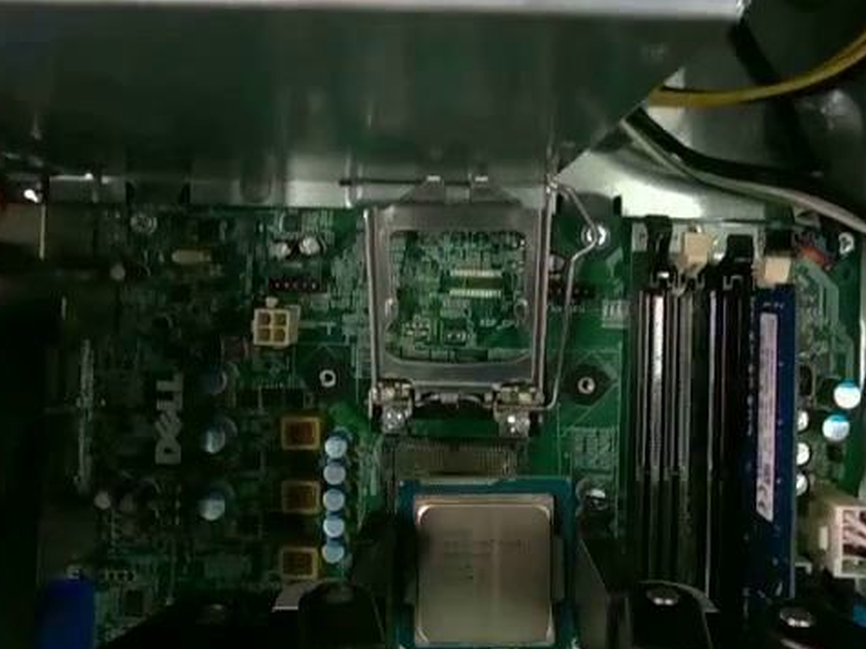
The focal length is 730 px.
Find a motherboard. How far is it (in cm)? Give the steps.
Location: (238, 439)
Edge pixels: (59, 441), (846, 448)
Apparent size = √((846 − 59)² + (448 − 441)²) = 787 px
True size ≈ 23.0 cm
Distance from the camera = focal length × true size ÷ apparent size = 730 × 23.0 ÷ 787 = 21.3 cm
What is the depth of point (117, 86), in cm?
10.8
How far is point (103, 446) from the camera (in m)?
0.211
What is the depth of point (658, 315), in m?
0.207
